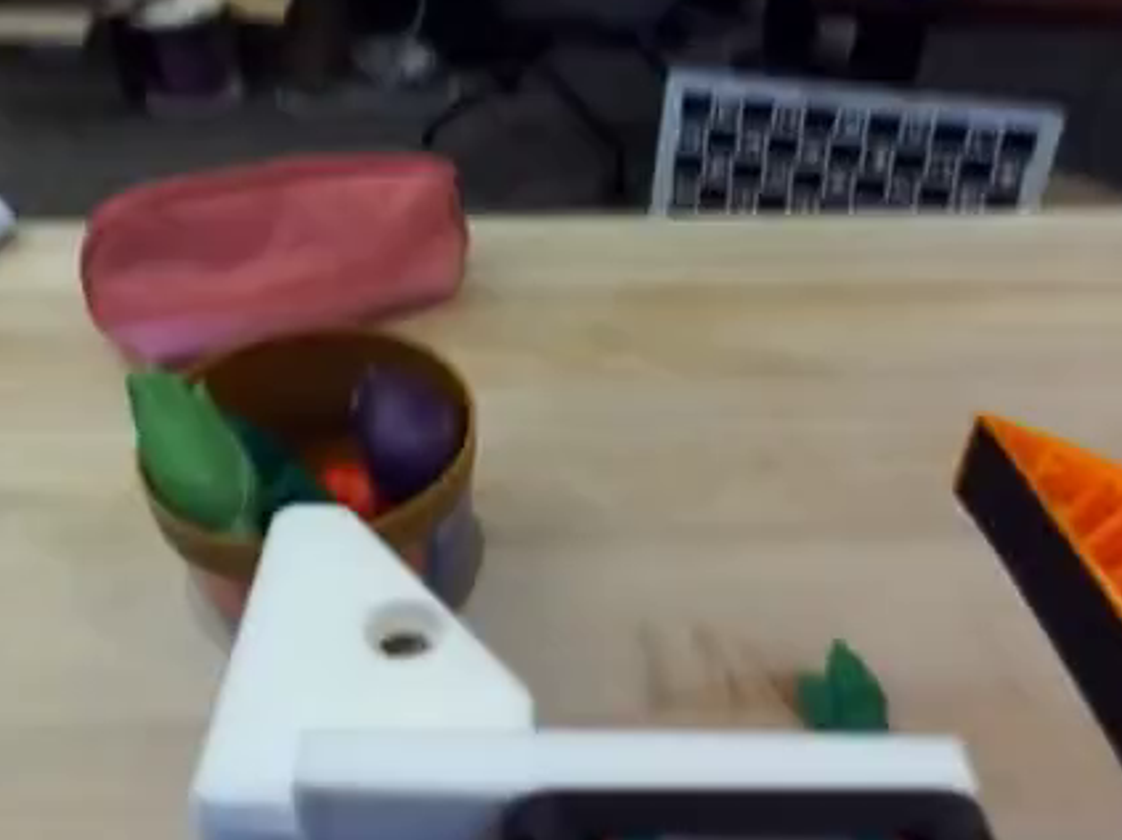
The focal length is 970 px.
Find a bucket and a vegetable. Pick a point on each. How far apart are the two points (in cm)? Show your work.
Bucket: at (282, 382), depth ≈ 47.3 cm
Vegetable: at (407, 427), depth ≈ 41.3 cm
Offset in the image plane ≈ 7.1 cm
Depth offset = 47.3 - 41.3 = 6.0 cm
Total distance = √(offset in the image plane² + depth offset²) = √(7.1² + 6.0²) = 9.3 cm
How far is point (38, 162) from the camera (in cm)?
279.6
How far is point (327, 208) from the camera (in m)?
0.599
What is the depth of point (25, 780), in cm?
39.3
